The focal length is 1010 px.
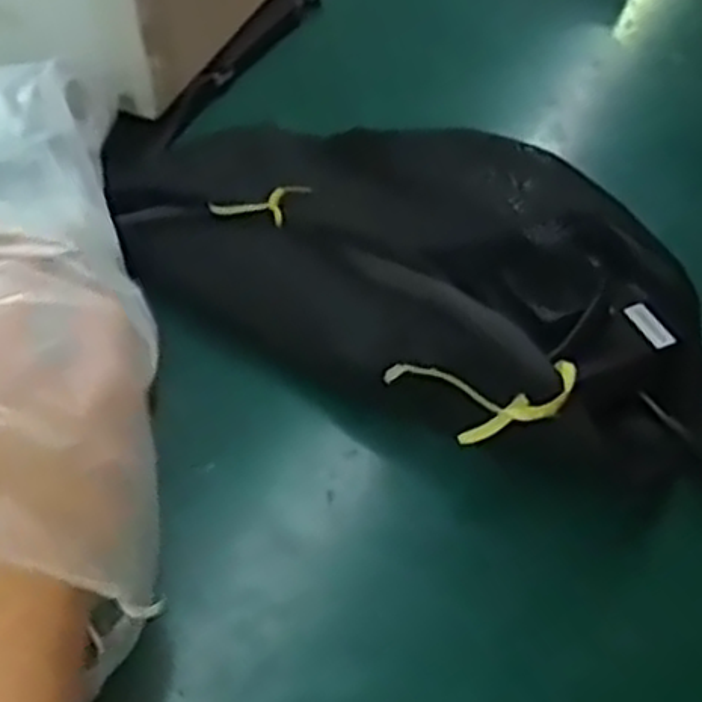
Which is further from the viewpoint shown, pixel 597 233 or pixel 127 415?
pixel 597 233

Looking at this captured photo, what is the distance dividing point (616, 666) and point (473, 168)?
25.6cm

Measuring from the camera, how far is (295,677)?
0.36 meters

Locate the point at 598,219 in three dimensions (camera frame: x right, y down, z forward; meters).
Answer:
(0.117, -0.062, 0.474)

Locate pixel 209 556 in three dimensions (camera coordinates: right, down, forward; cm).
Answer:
(-5.5, 7.9, 39.4)

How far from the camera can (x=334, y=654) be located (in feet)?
1.22

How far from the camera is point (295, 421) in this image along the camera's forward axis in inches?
16.99

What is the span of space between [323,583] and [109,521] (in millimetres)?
102

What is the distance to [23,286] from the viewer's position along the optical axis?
1.144 ft

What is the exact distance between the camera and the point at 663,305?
0.44m

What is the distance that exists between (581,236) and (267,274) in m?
0.15

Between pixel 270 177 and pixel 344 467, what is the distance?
0.15 metres

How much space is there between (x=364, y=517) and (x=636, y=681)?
0.392 ft

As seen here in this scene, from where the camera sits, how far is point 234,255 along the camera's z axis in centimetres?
46.2

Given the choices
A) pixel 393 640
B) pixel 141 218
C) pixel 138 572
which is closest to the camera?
pixel 138 572

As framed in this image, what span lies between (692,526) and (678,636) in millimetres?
45

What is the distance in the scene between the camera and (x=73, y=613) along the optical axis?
320 millimetres

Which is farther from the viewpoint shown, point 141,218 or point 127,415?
point 141,218

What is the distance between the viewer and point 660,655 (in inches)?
14.88

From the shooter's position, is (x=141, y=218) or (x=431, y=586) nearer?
(x=431, y=586)

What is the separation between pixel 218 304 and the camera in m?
0.46

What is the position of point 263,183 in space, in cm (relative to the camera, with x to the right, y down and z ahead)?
(-4.2, -8.0, 48.2)

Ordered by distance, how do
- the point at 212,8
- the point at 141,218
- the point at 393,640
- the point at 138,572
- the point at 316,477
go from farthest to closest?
the point at 212,8, the point at 141,218, the point at 316,477, the point at 393,640, the point at 138,572
